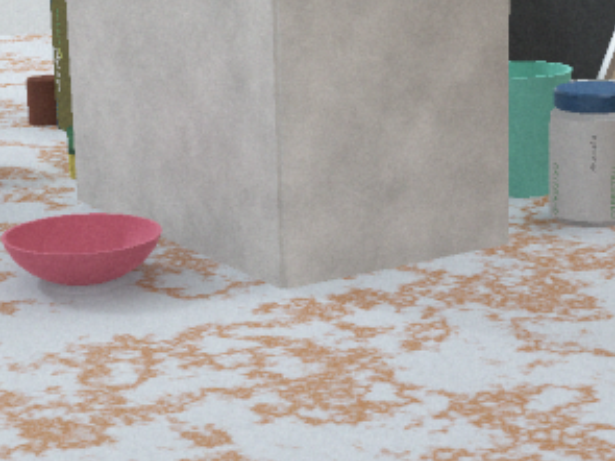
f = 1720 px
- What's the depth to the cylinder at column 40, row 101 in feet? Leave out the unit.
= 5.7
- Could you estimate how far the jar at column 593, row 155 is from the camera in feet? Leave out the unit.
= 4.3
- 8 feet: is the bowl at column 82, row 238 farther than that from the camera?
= No.
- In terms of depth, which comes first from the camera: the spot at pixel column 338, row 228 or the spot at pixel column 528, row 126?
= spot at pixel column 338, row 228
